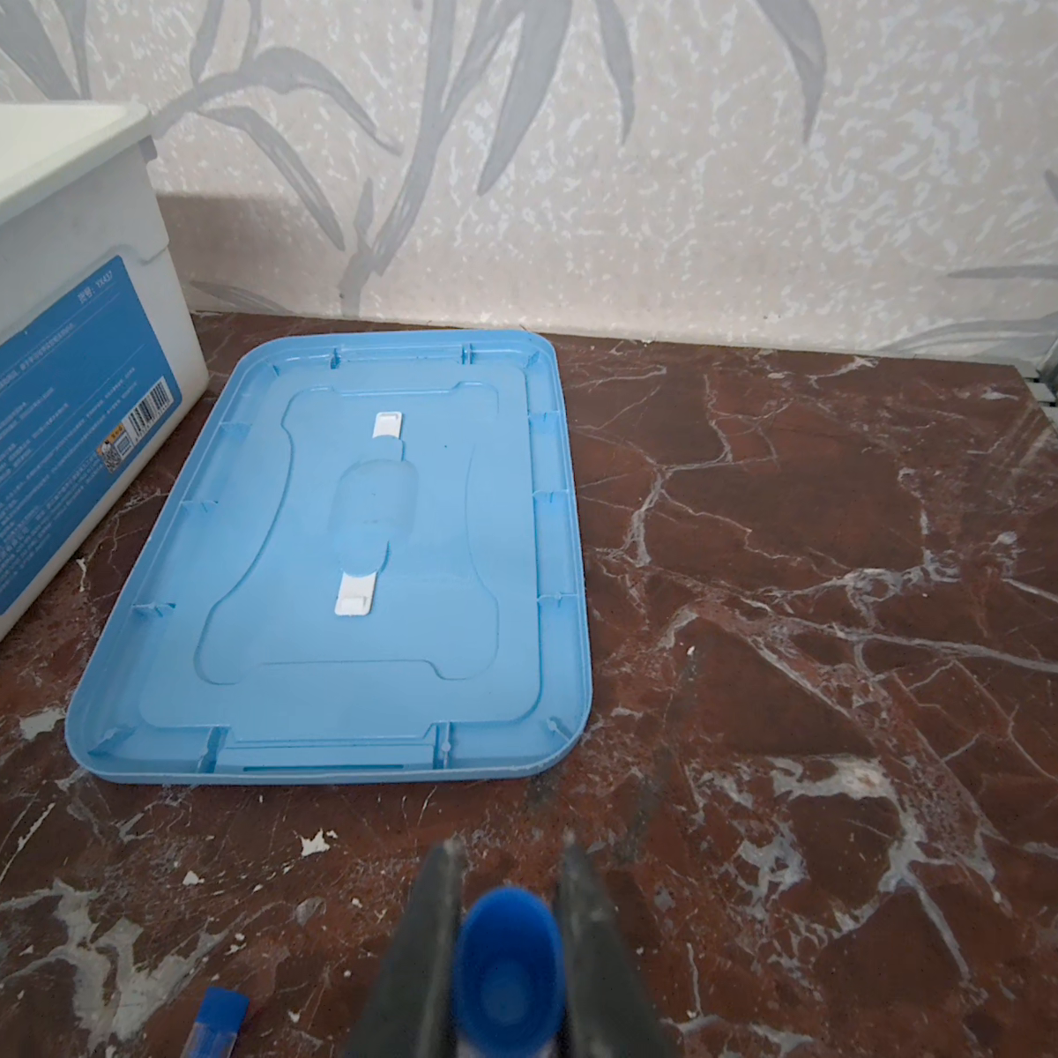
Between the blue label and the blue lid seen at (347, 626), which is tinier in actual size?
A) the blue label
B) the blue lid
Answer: A
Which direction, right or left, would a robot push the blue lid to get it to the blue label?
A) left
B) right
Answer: A
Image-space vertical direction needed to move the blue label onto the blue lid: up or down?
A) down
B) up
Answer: A
